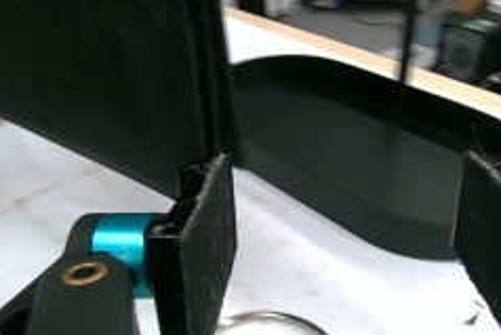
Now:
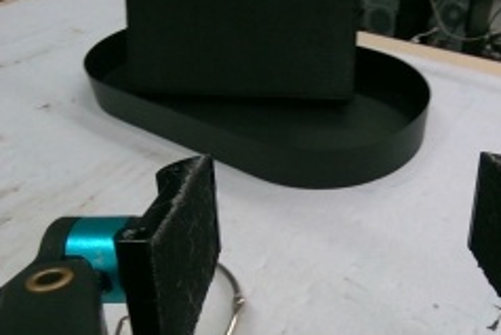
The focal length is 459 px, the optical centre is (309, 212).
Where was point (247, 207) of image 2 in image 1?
[351, 269]
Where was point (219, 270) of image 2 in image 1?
out of view
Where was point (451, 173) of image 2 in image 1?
out of view
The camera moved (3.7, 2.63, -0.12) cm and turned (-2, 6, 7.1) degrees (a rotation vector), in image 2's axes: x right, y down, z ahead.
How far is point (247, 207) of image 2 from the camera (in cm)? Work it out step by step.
Same point in image 1: (351, 269)
Lens distortion: small
With the camera's turn undone = (351, 269) rotated by (2, -6, -7.1) degrees = (309, 250)
Parallax in x = 309 − 247 = 62 px
Pixels from centre = 309 − 309 = 0 px
Depth = (focal length × move right − pixels from centre × move ahead) / parallax = (459 × 3.7 − 0 × (-0.12)) / 62 = (1698.3 − 0) / 62 = 1698.3 / 62 = 27.4 cm
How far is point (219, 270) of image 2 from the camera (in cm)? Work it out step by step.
Same point in image 1: out of view, so can't triangulate
Depth ≈ 23.8 cm
